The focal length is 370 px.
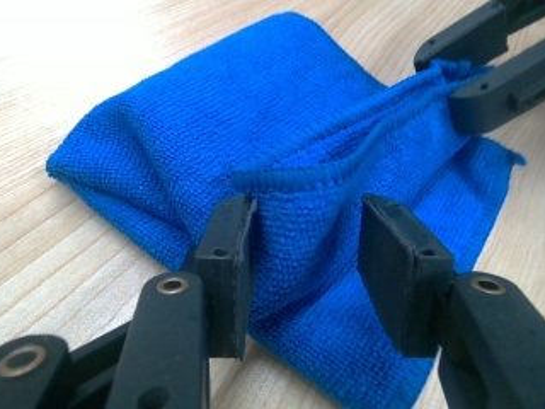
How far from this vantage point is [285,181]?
9.3 centimetres

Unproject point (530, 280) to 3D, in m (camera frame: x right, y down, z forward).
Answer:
(0.107, 0.032, 0.154)

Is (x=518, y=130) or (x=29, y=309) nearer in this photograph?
(x=29, y=309)

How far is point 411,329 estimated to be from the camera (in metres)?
0.075

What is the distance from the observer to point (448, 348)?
68mm

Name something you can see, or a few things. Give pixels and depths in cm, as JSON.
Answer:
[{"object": "cloth", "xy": [247, 120], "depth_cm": 14.8}]

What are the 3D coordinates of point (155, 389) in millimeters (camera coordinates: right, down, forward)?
(-15, 24, 47)

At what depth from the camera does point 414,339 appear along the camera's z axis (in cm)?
7.5

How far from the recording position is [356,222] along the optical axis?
11.5cm

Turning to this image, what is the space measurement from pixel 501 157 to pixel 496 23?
6.4 cm

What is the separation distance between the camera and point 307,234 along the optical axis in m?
0.092

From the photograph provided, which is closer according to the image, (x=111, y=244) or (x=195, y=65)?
(x=111, y=244)

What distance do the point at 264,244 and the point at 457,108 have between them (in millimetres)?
113

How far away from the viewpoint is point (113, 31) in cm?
20.4

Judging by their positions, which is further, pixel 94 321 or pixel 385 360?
pixel 94 321

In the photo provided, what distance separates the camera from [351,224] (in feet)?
0.368

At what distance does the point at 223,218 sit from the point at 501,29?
0.176 m

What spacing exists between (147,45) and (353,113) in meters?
0.130
